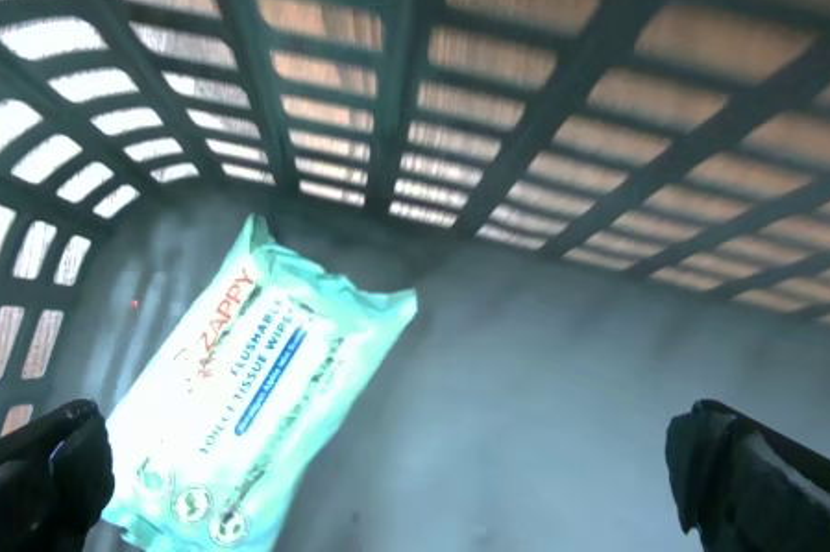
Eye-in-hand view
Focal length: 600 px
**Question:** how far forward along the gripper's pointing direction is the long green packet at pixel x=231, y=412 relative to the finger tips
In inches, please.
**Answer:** 3.6 inches ahead.

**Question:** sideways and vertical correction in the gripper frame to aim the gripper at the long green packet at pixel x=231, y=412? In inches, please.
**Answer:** It's 2.3 inches left and 3.3 inches down.

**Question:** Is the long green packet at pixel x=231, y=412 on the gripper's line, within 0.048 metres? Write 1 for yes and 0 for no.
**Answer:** 0

